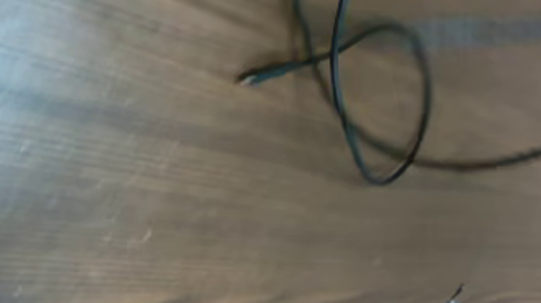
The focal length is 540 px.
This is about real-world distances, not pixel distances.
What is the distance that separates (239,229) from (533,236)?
1.230 feet

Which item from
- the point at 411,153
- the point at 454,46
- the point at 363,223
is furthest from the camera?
the point at 454,46

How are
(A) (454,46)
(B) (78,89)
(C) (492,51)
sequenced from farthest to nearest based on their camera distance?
(C) (492,51) → (A) (454,46) → (B) (78,89)

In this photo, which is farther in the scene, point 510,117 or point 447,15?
point 510,117

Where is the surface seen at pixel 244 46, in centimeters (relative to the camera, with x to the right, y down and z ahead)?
(-1.6, -5.9, 30.6)

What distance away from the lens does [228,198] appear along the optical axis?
304 mm

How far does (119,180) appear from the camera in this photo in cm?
25.6

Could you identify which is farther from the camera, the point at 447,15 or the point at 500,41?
the point at 500,41

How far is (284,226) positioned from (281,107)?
7.3 centimetres

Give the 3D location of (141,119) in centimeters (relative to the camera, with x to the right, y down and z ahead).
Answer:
(-6.5, -1.6, 26.2)

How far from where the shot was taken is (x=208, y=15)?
0.288m

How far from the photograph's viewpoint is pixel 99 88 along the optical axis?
246 millimetres

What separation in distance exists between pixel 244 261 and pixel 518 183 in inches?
13.14

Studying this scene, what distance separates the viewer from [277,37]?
1.060 feet

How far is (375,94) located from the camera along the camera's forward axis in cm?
38.9

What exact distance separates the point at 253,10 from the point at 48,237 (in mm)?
169

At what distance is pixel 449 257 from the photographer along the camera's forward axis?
466 millimetres

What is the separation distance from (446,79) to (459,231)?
0.417 ft

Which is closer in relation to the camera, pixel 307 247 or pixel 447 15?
pixel 307 247

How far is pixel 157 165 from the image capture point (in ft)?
0.887

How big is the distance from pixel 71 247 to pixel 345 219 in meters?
0.195

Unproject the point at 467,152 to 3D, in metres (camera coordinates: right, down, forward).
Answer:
(0.160, 0.001, 0.477)

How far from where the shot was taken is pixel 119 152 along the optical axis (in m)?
0.255
